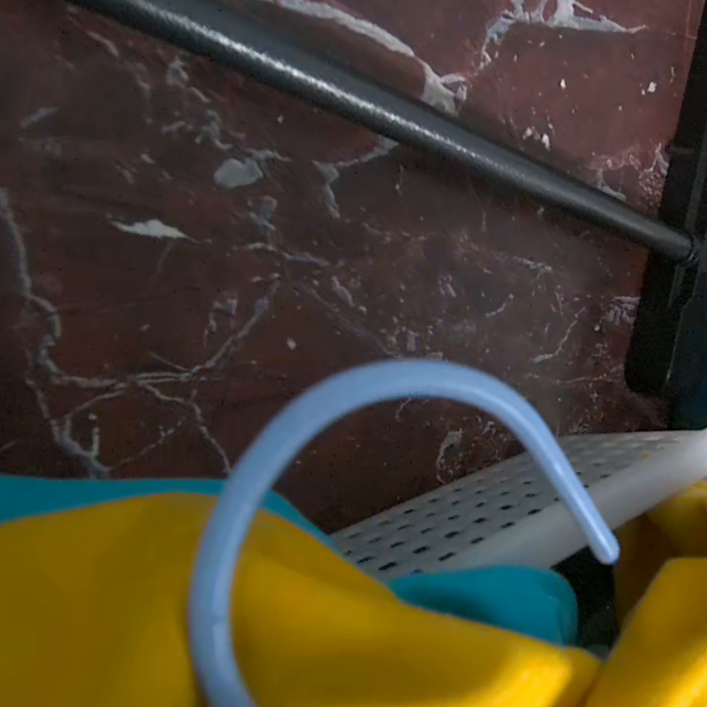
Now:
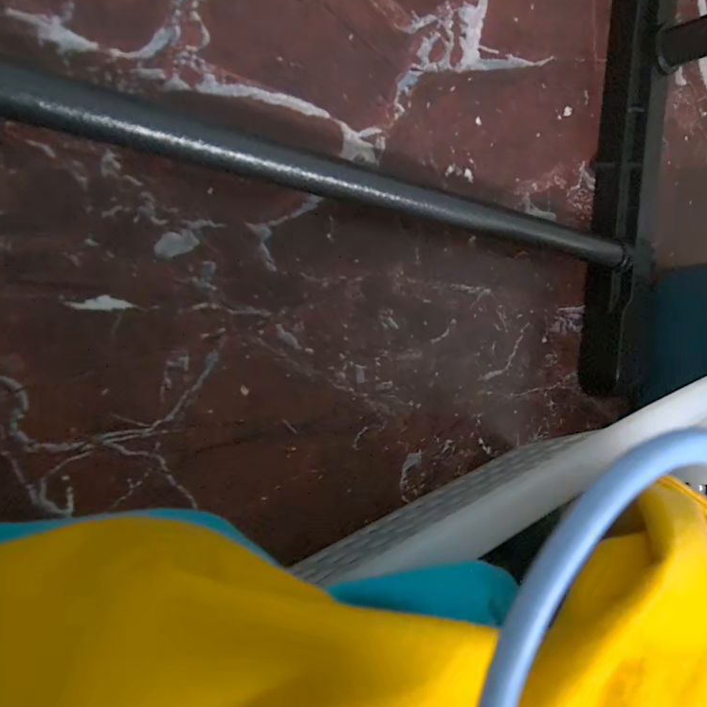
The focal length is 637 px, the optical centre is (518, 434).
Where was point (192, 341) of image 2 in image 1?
[243, 283]
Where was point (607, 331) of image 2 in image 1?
[663, 327]
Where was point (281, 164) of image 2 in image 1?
[364, 100]
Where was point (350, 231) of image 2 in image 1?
[419, 185]
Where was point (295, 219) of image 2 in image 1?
[364, 163]
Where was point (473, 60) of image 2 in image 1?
[566, 16]
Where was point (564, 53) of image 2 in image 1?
[657, 23]
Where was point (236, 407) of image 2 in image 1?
[280, 361]
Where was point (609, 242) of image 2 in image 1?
[679, 233]
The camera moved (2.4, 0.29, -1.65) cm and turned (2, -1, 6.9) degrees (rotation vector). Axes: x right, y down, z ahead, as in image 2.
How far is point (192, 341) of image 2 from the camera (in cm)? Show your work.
Same point in image 1: (243, 283)
Lens distortion: small, but non-square pixels can throw off triangulation
Estimated depth ≈ 20.6 cm
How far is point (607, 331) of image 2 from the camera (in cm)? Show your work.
Same point in image 1: (663, 327)
Lens distortion: small
Without the rotation = (663, 327) rotated by (-2, 1, -6.9) degrees = (661, 332)
Parallax in x = 661 - 607 = 54 px
Pixels from centre = 661 - 518 = 143 px
Depth = (focal length · move right - pixels from centre · move ahead) / parallax = (637 · 2.4 - 143 · (-1.65)) / 54 = (1528.8 - (-235.95)) / 54 = 1764.75 / 54 = 32.7 cm
